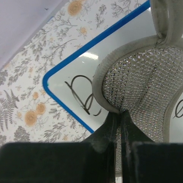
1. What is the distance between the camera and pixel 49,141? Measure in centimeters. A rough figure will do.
42 centimeters
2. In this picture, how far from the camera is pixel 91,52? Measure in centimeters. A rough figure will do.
17 centimeters
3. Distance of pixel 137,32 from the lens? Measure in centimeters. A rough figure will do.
15 centimeters
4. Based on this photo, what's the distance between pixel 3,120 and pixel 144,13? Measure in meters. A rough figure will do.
0.47 meters
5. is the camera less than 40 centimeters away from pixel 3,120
no
